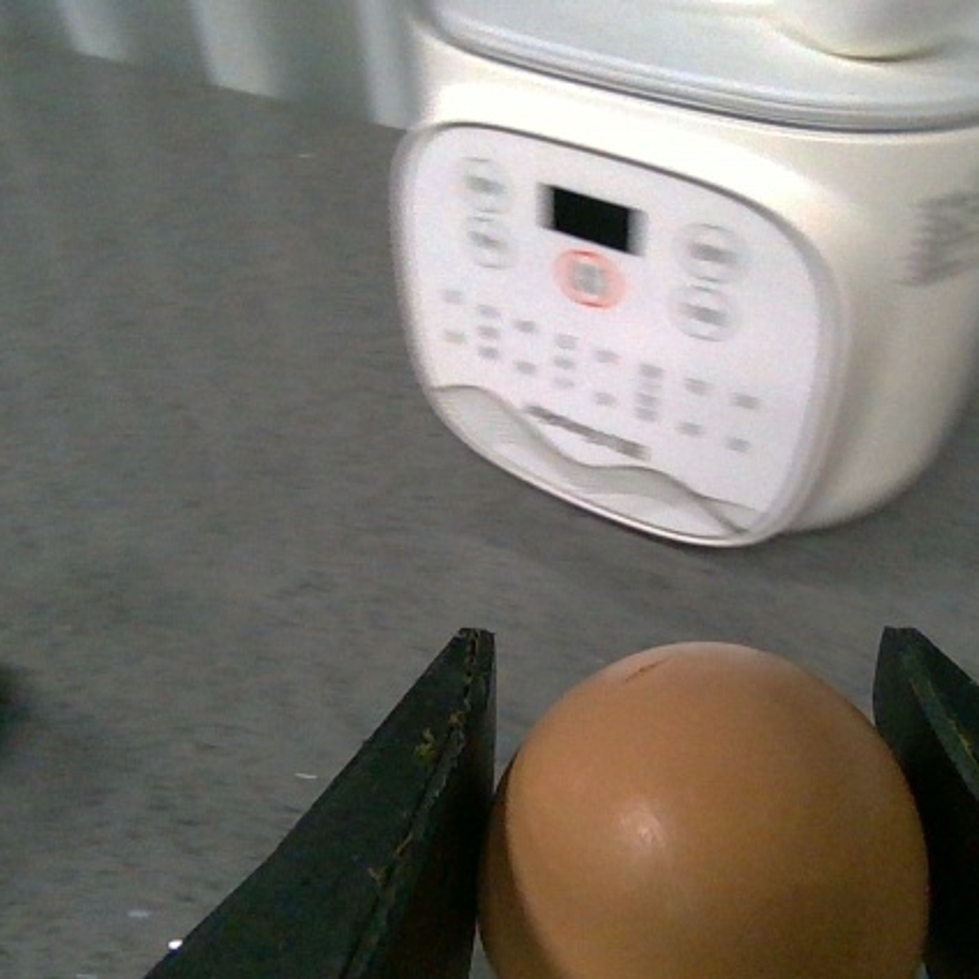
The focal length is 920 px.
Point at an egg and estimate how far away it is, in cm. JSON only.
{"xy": [705, 834], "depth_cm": 7.0}
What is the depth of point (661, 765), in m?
0.074
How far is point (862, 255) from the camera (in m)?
0.231
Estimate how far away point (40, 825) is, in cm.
25.9
